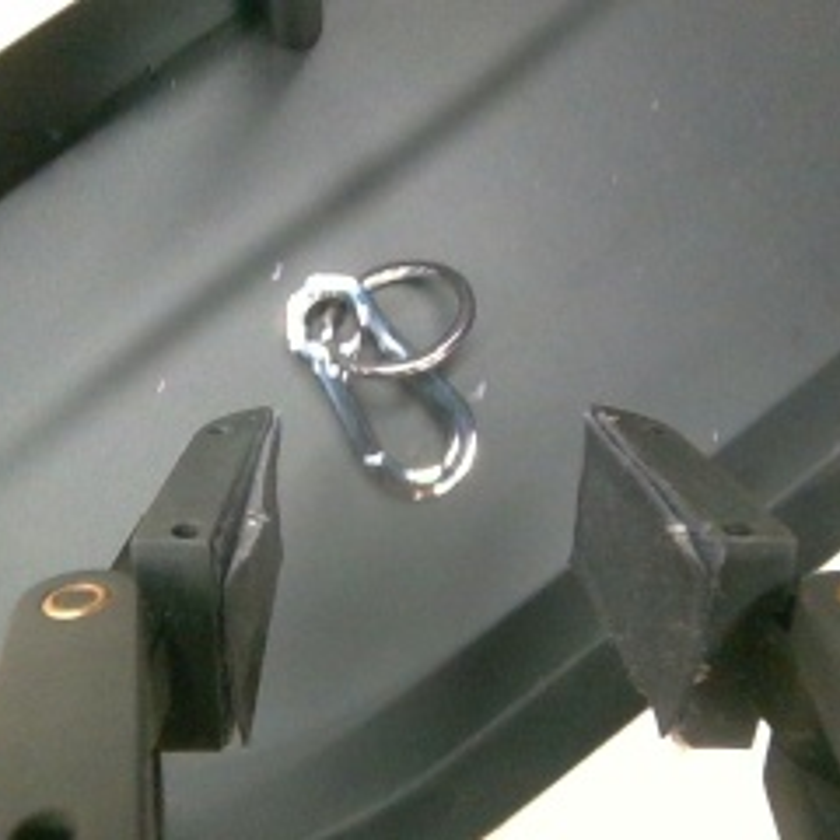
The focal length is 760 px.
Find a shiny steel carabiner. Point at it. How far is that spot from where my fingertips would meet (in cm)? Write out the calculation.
Where the fingertips would meet: at (422, 470), depth ≈ 11.4 cm
Shiny steel carabiner: at (334, 288), depth ≈ 15.7 cm
Forward = object depth − fingertip depth = 15.7 − 11.4 = 4.3 cm
Right of the fingertips ≈ -1.4 cm
Down from the fingertips ≈ -3.5 cm
Total distance = √(forward² + right² + down²) = √(4.3² + (-1.4)² + (-3.5)²) = 5.7 cm
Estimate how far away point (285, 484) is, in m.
0.155
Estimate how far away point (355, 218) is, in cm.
15.8
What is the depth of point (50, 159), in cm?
15.5
